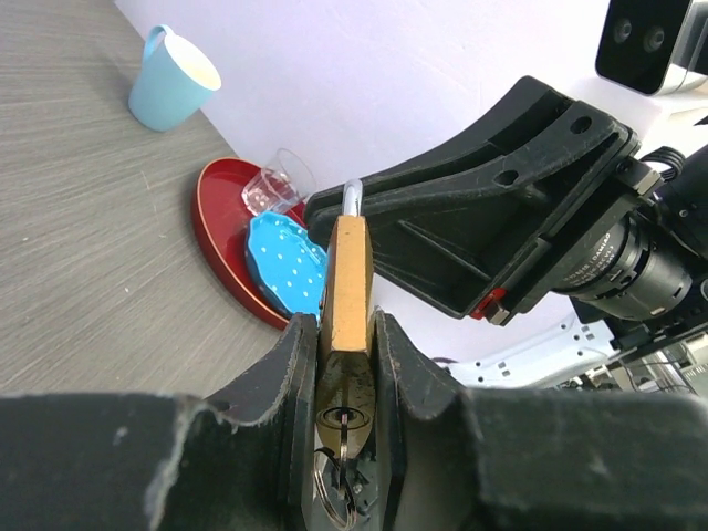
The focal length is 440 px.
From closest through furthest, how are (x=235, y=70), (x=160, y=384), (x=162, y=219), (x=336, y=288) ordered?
(x=336, y=288)
(x=160, y=384)
(x=162, y=219)
(x=235, y=70)

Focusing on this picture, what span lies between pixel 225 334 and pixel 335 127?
1.338ft

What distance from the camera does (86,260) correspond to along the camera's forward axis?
0.395 meters

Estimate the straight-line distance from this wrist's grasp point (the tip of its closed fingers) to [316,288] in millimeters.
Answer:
531

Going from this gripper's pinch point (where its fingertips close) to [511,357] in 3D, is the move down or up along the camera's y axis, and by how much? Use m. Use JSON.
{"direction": "down", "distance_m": 0.087}

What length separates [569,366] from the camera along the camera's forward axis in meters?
0.478

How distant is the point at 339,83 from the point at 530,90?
1.846 feet

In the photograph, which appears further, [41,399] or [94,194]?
[94,194]

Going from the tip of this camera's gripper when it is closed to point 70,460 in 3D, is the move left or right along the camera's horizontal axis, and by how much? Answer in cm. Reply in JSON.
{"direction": "left", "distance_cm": 1.7}

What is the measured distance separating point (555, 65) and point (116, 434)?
2.420 feet

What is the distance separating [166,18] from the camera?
709mm

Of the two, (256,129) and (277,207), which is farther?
(256,129)

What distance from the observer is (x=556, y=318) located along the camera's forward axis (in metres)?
0.788

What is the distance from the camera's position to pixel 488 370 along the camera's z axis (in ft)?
1.678

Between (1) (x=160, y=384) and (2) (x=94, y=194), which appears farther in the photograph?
(2) (x=94, y=194)

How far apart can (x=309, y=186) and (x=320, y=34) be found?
23.9 cm

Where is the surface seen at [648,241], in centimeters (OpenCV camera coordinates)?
(14.5, -1.3, 21.2)

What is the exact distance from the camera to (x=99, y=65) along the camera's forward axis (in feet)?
1.830

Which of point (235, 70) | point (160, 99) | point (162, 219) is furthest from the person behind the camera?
point (235, 70)

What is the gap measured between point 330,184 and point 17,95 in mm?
449

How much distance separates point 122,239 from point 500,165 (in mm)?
401

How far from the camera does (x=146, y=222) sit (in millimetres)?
481

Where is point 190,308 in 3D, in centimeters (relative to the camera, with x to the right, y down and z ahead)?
(-17.7, 4.3, 46.7)

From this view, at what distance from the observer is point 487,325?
0.828 metres

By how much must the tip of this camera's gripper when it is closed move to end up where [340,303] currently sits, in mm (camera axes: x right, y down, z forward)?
(-1, -8, -26)

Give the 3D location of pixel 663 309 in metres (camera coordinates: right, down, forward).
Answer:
(0.166, 0.022, 0.231)

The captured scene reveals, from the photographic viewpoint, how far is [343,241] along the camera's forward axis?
137 mm
